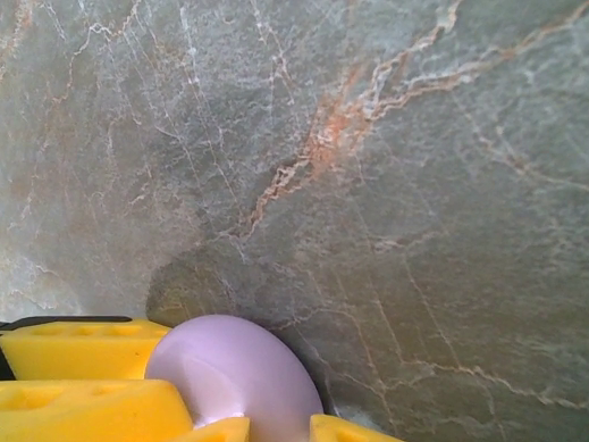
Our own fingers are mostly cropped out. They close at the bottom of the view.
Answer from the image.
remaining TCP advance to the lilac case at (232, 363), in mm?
~8 millimetres
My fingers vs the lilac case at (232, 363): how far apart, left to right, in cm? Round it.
1 centimetre to the left
